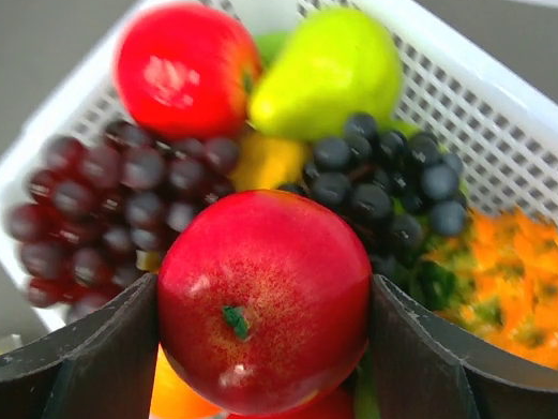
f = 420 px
**Question:** Where in the image can you see a red apple?
**Answer:** [262, 299]

**Question:** At which pixel can you see the basket, and how far away, in centimeters?
**Answer:** [536, 148], 22.0 centimeters

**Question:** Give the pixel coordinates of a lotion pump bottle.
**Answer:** Can't see any lotion pump bottle

**Question:** What is the depth value of the light-green pear?
**Answer:** About 21.7 centimeters

**Question:** How much distance separates the camera from point [406, 350]?
**Answer:** About 10.1 centimeters

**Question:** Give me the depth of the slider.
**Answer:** Not visible

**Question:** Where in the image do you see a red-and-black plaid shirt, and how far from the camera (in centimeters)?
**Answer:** Can't see any red-and-black plaid shirt

